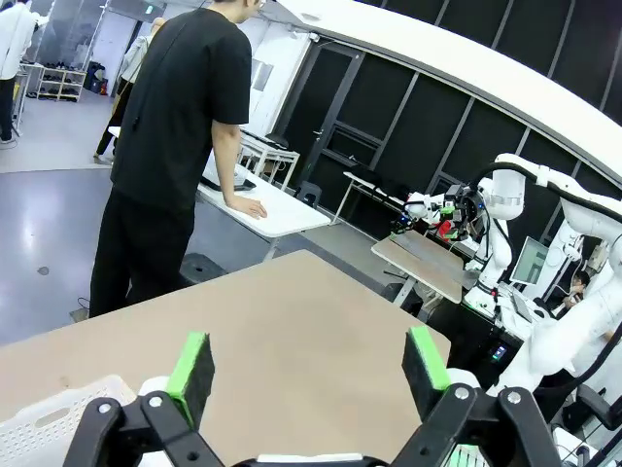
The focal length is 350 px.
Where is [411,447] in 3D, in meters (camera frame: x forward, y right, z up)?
(0.077, 0.026, -0.053)

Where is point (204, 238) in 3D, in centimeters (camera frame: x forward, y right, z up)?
(310.3, -95.5, 1.6)

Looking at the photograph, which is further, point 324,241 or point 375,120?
point 375,120

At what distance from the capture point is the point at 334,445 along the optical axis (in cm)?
48.6

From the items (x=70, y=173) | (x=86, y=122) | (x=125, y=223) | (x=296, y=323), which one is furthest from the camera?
(x=86, y=122)

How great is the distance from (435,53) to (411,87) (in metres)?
0.600

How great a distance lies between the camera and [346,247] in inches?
157.91

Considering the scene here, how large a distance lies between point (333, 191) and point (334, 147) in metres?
0.639

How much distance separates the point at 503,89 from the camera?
357.8 centimetres

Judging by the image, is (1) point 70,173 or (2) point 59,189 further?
(1) point 70,173

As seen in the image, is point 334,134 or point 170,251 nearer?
point 170,251

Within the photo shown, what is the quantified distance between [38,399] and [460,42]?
490.3 centimetres

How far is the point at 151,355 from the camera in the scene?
515mm

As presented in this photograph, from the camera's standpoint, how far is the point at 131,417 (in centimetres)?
8.7

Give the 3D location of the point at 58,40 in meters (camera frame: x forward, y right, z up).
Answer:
(4.046, -4.163, 3.321)

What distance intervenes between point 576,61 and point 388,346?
182.57 inches

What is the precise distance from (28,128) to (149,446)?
16.824 feet

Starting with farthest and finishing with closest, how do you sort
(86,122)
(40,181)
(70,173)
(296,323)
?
(86,122) → (70,173) → (40,181) → (296,323)

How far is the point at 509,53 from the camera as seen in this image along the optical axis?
136.78 inches

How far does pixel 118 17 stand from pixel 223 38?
632.7cm

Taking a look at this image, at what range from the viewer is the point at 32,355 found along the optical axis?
0.388 m

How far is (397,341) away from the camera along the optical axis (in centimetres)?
84.7

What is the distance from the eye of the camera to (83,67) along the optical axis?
15.708 feet
